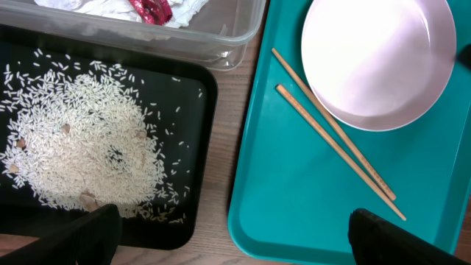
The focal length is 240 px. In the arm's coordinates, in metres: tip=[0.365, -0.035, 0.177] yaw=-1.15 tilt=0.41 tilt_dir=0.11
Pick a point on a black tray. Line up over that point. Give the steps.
Black tray: pixel (28, 219)
Going straight down, the gripper lands at: (214, 151)
Gap right in the image ≈ -0.196 m
Gap up in the image ≈ -0.069 m
Image right, in the arm's axes = (cos(yaw), sin(yaw)) = (cos(-1.15), sin(-1.15)) = (0.408, -0.913)
Image up, in the arm's axes = (-sin(yaw), cos(yaw)) = (0.913, 0.408)
Move = gap right × image right + gap up × image up = -0.196 × (0.408, -0.913) + (-0.069) × (0.913, 0.408) = (-0.143, 0.151) m
Target = tip + move = (0.365, -0.035) + (-0.143, 0.151) = (0.222, 0.116) m
Length of the move = √((-0.143)² + 0.151²) = 0.208 m
Already lined up (within 0.02 m)? 0.208 ≥ 0.02, so no
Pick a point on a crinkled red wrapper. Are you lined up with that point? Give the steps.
Crinkled red wrapper: pixel (154, 10)
Going straight down, the gripper lands at: (214, 151)
Gap right in the image ≈ -0.058 m
Gap up in the image ≈ 0.140 m
Image right, in the arm's axes = (cos(yaw), sin(yaw)) = (cos(-1.15), sin(-1.15)) = (0.408, -0.913)
Image up, in the arm's axes = (-sin(yaw), cos(yaw)) = (0.913, 0.408)
Move = gap right × image right + gap up × image up = -0.058 × (0.408, -0.913) + 0.140 × (0.913, 0.408) = (0.104, 0.110) m
Target = tip + move = (0.365, -0.035) + (0.104, 0.110) = (0.469, 0.075) m
Length of the move = √(0.104² + 0.110²) = 0.151 m
Lined up (within 0.02 m)? 0.151 ≥ 0.02, so no
